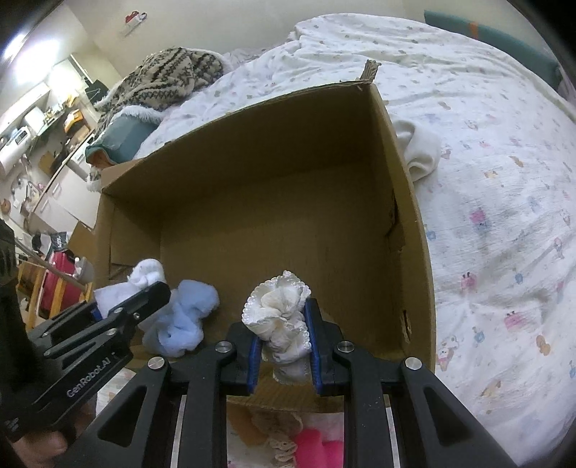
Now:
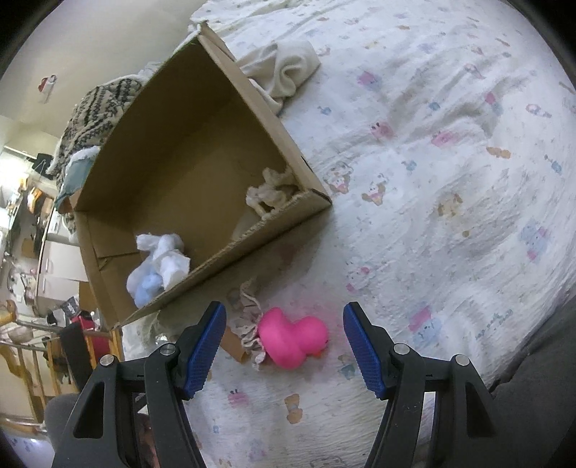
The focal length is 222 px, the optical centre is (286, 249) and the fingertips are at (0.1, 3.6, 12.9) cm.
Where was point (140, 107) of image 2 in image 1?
[247, 119]
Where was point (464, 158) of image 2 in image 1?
[519, 349]
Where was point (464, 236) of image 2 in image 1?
[486, 413]
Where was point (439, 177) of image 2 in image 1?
[496, 364]
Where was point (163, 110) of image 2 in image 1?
[270, 138]
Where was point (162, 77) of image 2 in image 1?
[298, 103]
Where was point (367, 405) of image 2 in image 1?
out of view
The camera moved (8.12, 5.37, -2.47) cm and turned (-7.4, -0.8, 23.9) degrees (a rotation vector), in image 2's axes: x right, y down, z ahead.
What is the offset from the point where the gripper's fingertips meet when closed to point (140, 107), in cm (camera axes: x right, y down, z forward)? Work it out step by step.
Match in image 1: (247, 119)
Lens distortion: too large to triangulate
Depth ≈ 15.1 cm
Right of the camera ≈ -14.5 cm
Down from the camera ≈ -14.2 cm
Offset = (right, down, depth) - fingertips = (-14.5, -14.2, 15.1) - (0.1, 3.6, 12.9) = (-14.6, -17.8, 2.2) cm
Between the fingers? no
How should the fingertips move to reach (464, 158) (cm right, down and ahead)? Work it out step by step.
Match in image 1: (519, 349)
Lens distortion: too large to triangulate
Depth ≈ 11.9 cm
Right of the camera ≈ 13.8 cm
Down from the camera ≈ -7.0 cm
Offset = (right, down, depth) - fingertips = (13.8, -7.0, 11.9) - (0.1, 3.6, 12.9) = (13.7, -10.6, -1.0) cm
Between the fingers? no
